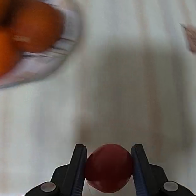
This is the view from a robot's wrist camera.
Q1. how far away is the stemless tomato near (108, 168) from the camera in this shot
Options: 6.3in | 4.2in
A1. 4.2in

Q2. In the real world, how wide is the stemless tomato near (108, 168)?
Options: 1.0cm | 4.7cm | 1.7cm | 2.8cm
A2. 2.8cm

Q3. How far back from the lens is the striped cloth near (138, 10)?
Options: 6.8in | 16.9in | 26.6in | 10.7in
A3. 10.7in

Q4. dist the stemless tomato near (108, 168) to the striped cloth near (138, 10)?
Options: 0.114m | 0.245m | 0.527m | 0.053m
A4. 0.245m

